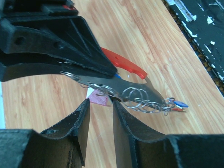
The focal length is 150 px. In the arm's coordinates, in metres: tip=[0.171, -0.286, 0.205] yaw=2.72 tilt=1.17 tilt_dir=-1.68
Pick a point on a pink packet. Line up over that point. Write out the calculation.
Pink packet: pixel (99, 99)
Spot straight below the gripper: (156, 108)
Error right in the image ≈ -0.128 m
Error up in the image ≈ 0.021 m
Image right, in the arm's axes = (cos(yaw), sin(yaw)) = (cos(2.72), sin(2.72)) = (-0.912, 0.409)
Image up, in the arm's axes = (-sin(yaw), cos(yaw)) = (-0.409, -0.912)
Move = error right * image right + error up * image up = -0.128 * (-0.912, 0.409) + 0.021 * (-0.409, -0.912) = (0.108, -0.072) m
New position = tip + move = (0.171, -0.286) + (0.108, -0.072) = (0.279, -0.358) m
Distance to move = sqrt(0.108^2 + (-0.072)^2) = 0.130 m
Lined up before the move (within 0.02 m)? 0.130 >= 0.02, so no
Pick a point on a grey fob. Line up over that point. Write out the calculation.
Grey fob: pixel (151, 93)
Spot straight below the gripper: (156, 108)
Error right in the image ≈ 0.031 m, ignoring height (the point only appears left of the landing spot because of the viewpoint)
Error up in the image ≈ 0.014 m
Image right, in the arm's axes = (cos(yaw), sin(yaw)) = (cos(2.72), sin(2.72)) = (-0.912, 0.409)
Image up, in the arm's axes = (-sin(yaw), cos(yaw)) = (-0.409, -0.912)
Move = error right * image right + error up * image up = 0.031 * (-0.912, 0.409) + 0.014 * (-0.409, -0.912) = (-0.034, 0.000) m
New position = tip + move = (0.171, -0.286) + (-0.034, 0.000) = (0.137, -0.286) m
Distance to move = sqrt((-0.034)^2 + 0.000^2) = 0.034 m
Lined up before the move (within 0.02 m)? 0.034 >= 0.02, so no
